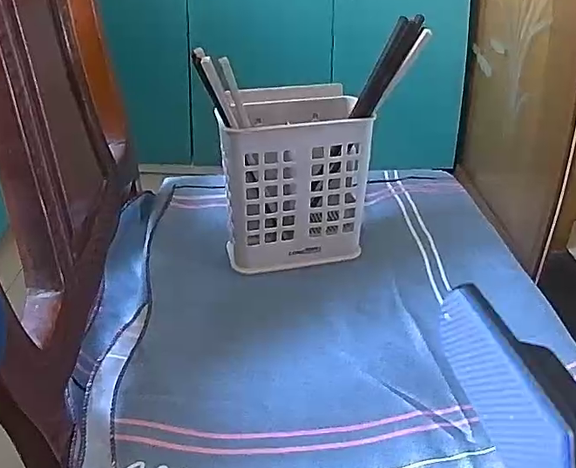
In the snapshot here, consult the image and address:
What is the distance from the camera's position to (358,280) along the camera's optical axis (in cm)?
52.3

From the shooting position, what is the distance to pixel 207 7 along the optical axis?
1.385m

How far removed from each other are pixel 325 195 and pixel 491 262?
0.188 metres

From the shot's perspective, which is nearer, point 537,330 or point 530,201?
point 537,330

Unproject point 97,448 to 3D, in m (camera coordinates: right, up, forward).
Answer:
(-0.122, -0.149, 0.324)

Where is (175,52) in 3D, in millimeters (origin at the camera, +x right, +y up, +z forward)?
(-320, 517, 1447)

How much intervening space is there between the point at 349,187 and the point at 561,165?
754 millimetres

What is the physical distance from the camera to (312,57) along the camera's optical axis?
4.865ft

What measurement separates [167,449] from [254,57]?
4.294 ft

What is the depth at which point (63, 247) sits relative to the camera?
34.9cm

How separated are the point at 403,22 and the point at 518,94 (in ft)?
3.188

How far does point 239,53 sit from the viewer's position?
1461 mm

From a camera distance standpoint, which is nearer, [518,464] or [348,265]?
[518,464]

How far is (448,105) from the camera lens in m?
1.587

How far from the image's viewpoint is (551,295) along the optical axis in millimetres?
1186

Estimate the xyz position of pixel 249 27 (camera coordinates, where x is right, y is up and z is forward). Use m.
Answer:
(-0.102, 0.579, 1.423)

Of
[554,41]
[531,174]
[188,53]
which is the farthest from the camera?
[188,53]

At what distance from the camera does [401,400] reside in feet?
1.269

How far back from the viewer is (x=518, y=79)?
4.023 feet

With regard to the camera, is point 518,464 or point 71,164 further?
point 71,164

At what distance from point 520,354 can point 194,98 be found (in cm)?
152.8

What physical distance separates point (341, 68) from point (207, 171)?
1.707 ft

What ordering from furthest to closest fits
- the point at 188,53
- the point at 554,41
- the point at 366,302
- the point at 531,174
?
the point at 188,53
the point at 531,174
the point at 554,41
the point at 366,302
